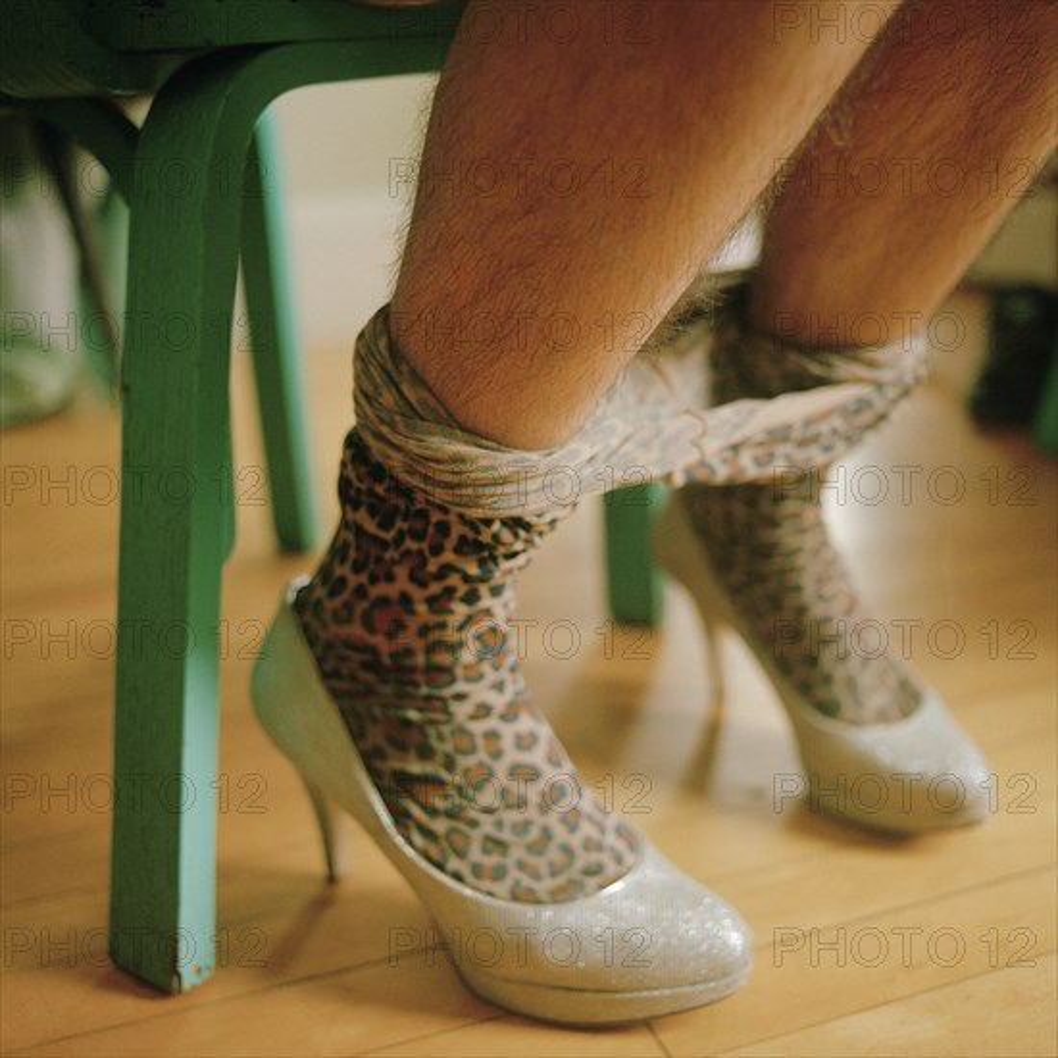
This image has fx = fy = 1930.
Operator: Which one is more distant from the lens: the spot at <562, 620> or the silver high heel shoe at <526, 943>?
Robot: The spot at <562, 620>.
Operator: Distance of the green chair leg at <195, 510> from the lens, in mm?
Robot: 844mm.
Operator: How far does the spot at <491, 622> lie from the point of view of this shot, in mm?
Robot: 869mm.
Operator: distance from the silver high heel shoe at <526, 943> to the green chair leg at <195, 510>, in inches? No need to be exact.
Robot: 9in.
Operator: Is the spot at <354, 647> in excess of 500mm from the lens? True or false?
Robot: True.
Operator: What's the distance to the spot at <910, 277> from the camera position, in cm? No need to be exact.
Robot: 93cm.
